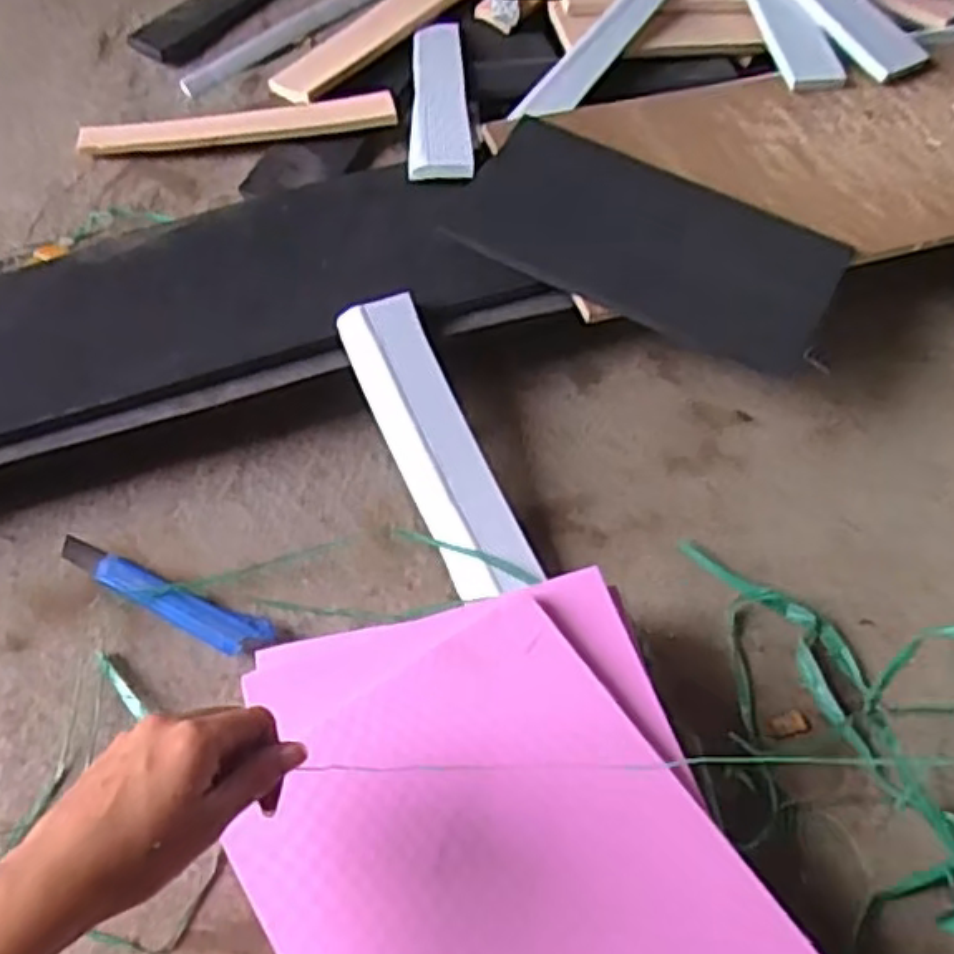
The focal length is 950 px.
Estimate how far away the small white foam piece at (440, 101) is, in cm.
84.6
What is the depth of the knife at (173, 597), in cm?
64.2
